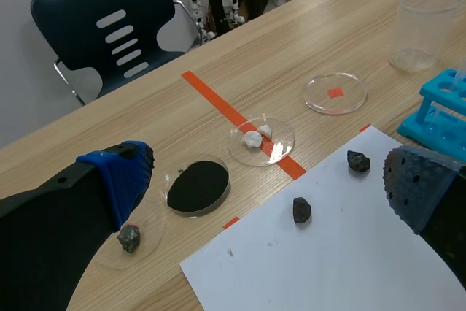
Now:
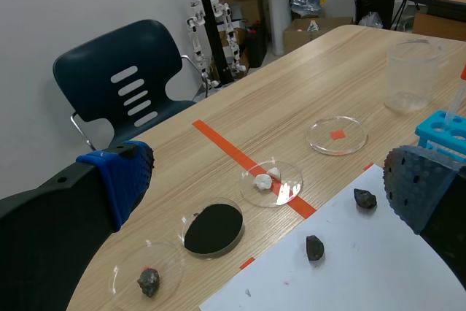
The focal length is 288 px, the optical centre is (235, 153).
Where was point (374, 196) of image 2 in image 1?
[368, 159]
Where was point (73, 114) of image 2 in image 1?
[56, 61]
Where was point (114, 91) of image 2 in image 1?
[101, 38]
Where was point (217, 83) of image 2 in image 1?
[214, 35]
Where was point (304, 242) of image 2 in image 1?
[291, 204]
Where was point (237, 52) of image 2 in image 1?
[236, 1]
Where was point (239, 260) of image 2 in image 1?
[223, 220]
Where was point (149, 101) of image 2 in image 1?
[139, 51]
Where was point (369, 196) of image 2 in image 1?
[363, 159]
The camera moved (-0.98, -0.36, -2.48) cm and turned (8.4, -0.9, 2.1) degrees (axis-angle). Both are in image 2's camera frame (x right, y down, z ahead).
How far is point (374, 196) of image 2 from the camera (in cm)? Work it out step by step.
In image 1: (368, 159)
Lens distortion: small
Corrected for the turn = (368, 159) rotated by (-8.4, 0.9, -2.1) degrees = (376, 197)
Shift in x = 376 - 374 = 2 px, too small to triangulate
Estimated depth ~ 34.2 cm
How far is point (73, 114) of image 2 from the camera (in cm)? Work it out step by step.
In image 1: (56, 61)
Lens distortion: small
Corrected for the turn = (56, 61) rotated by (-8.4, 0.9, -2.1) degrees = (66, 113)
Shift in x = 66 - 73 = -7 px, too small to triangulate
Estimated depth ~ 99.7 cm
